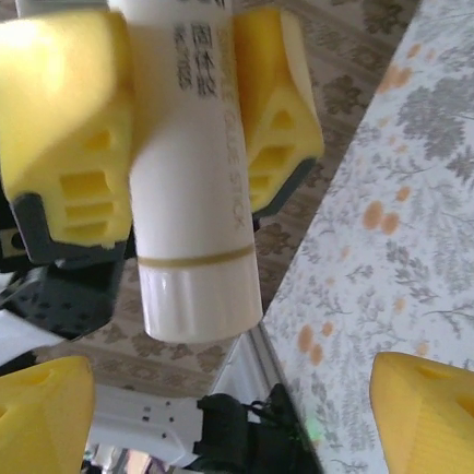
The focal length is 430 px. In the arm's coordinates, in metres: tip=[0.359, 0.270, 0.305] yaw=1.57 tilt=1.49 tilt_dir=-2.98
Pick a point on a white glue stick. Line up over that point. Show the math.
White glue stick: pixel (188, 178)
Where the gripper would land: (232, 374)
Offset right in the picture ≈ 0.035 m, after correcting for the viewing angle (in raw pixels, the point is left of the landing spot)
Offset up in the picture ≈ 0.013 m
Picture right, in the arm's axes = (cos(yaw), sin(yaw)) = (cos(1.57), sin(1.57)) = (0.001, 1.000)
Picture up, in the arm's axes = (-sin(yaw), cos(yaw)) = (-1.000, 0.001)
Move = offset right * picture right + offset up * picture up = 0.035 * (0.001, 1.000) + 0.013 * (-1.000, 0.001) = (-0.013, 0.035) m
Target = tip + move = (0.359, 0.270) + (-0.013, 0.035) = (0.346, 0.305) m
Distance to move = sqrt((-0.013)^2 + 0.035^2) = 0.037 m
Lined up already (within 0.02 m)? 0.037 >= 0.02, so no
